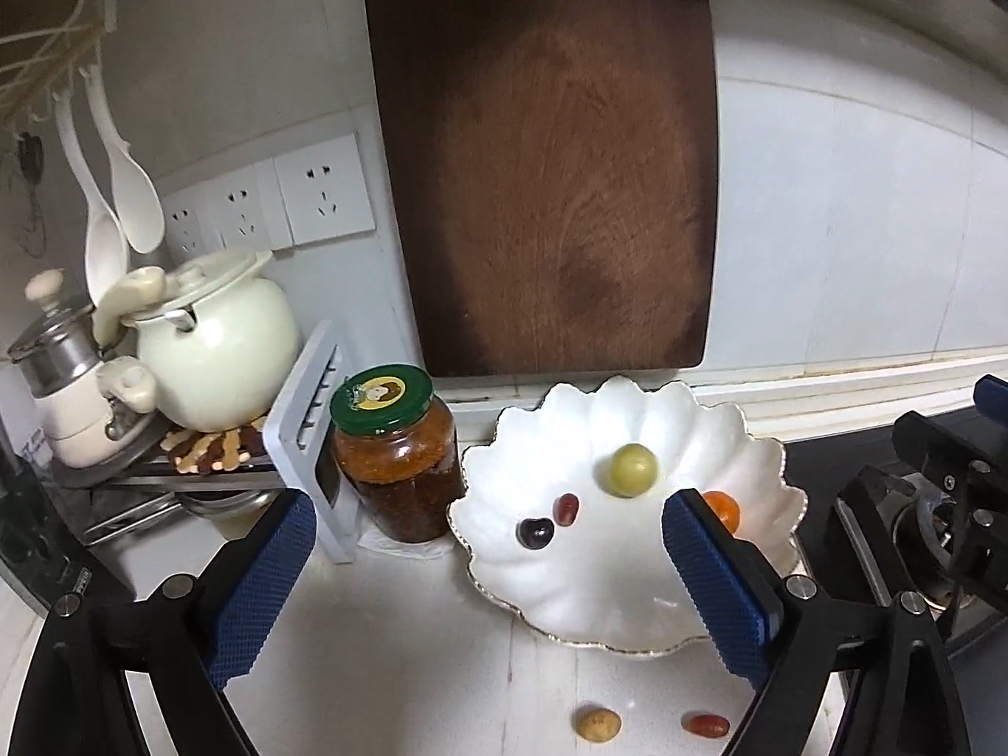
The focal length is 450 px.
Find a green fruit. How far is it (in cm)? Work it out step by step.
Location: (632, 471)
Edge pixels: (608, 493), (652, 451)
Size in pixels = √((652 - 608)² + (493 - 451)²) = 61 px
Physical size ≈ 5.5 cm
Distance from the camera = focal length · physical size / size in pixels = 450 · 5.5 / 61 = 40.6 cm
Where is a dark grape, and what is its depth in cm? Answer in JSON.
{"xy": [537, 534], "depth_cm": 35.3}
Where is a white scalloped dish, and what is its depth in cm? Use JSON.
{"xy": [752, 457], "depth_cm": 35.4}
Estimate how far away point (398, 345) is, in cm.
45.7
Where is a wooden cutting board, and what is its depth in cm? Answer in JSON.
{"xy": [537, 162], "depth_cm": 32.2}
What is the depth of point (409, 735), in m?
0.238
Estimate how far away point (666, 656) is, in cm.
26.5
